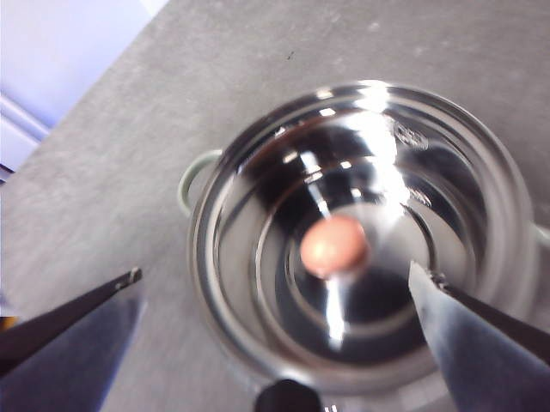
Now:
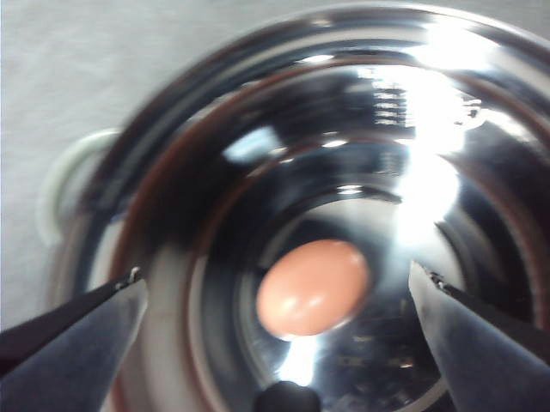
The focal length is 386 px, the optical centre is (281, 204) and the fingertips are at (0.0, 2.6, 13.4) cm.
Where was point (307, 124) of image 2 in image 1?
[329, 151]
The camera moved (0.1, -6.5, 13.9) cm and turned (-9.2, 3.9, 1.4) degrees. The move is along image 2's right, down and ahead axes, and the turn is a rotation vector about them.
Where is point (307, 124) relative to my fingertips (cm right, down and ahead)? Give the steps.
Match in image 1: (329, 151)
Lens distortion: small
Without the rotation = (329, 151) rotated by (9.2, -3.9, -1.4) degrees = (302, 85)
Parallax in y = 85 - 124 = -39 px
Pixels from centre = 85 - 204 = -119 px
Depth = (focal length × move down - pixels from centre × move ahead) / parallax = (386 × (-6.5) - (-119) × 13.9) / (-39) = (-2509 - (-1654.1)) / (-39) = -854.9 / (-39) = 21.9 cm
Right of the camera = (x - centre x) × depth / focal length = (307 - 281) × 21.9 / 386 = 1.5 cm
Down from the camera = (y - centre y) × depth / focal length = (124 - 204) × 21.9 / 386 = -4.5 cm
Offset = (right, down, depth) - fingertips = (1.5, -4.5, 21.9) - (0.0, 2.6, 13.4) = (1.5, -7.1, 8.5) cm
If I closed now, would that point be between the fingertips? no
